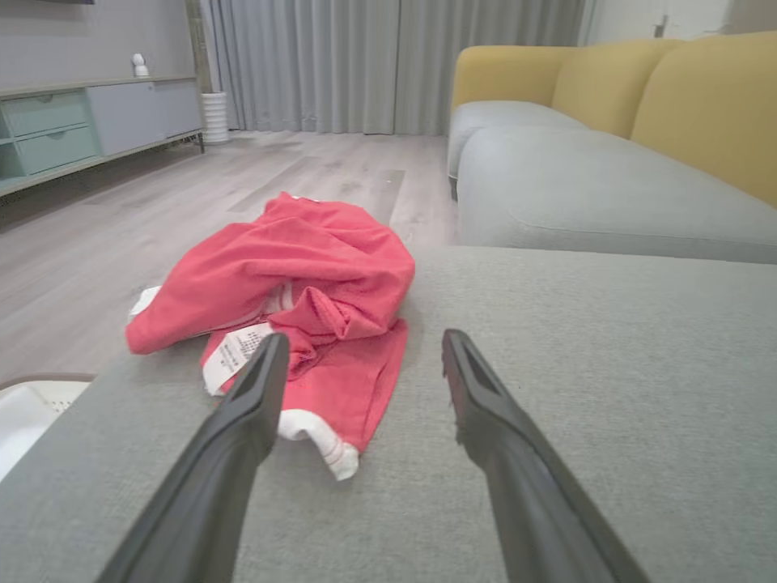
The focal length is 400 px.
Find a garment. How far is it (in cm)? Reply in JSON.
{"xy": [303, 270], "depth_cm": 28.3}
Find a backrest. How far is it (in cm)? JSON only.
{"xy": [761, 104], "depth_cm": 84.7}
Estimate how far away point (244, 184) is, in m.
2.129
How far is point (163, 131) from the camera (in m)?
2.390
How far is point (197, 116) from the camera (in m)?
2.720
